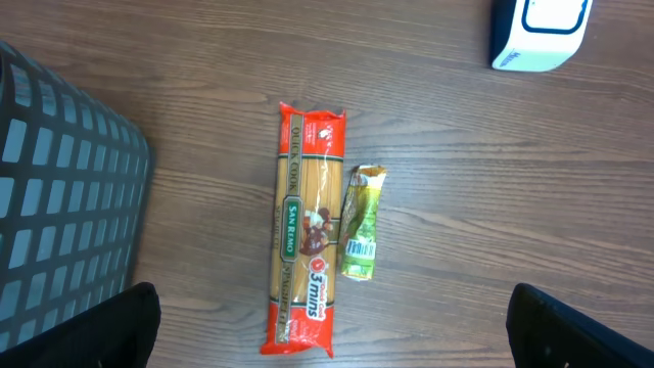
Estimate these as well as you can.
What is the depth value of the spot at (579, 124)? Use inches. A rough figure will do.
The camera is 18 in from the spot at (579, 124).
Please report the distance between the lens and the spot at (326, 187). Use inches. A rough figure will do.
16 in from the camera.
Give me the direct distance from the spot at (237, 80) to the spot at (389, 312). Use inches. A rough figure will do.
Somewhere around 15 in.
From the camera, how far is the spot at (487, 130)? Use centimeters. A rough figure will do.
It's 45 cm away.
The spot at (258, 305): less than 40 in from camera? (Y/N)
Y
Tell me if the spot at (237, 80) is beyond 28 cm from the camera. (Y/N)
Y
